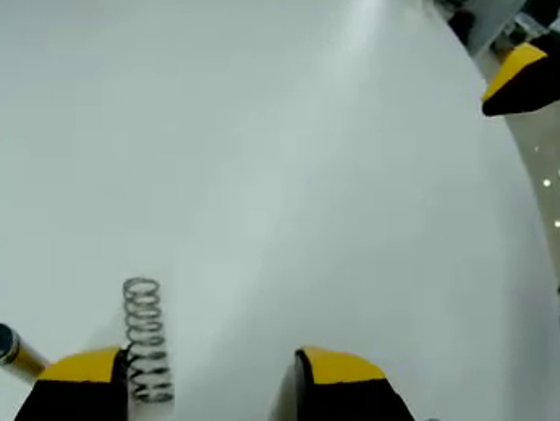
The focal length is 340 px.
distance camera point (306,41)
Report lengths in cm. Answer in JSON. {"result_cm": 37.7}
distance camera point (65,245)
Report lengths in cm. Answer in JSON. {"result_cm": 14.1}
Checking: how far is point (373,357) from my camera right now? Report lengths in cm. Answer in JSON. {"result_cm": 14.1}
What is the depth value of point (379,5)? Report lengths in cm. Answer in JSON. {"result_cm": 67.3}
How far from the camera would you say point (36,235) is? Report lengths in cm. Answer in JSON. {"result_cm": 13.9}
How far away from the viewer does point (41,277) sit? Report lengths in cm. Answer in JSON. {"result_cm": 12.6}
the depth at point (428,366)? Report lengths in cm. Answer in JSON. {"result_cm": 14.3}
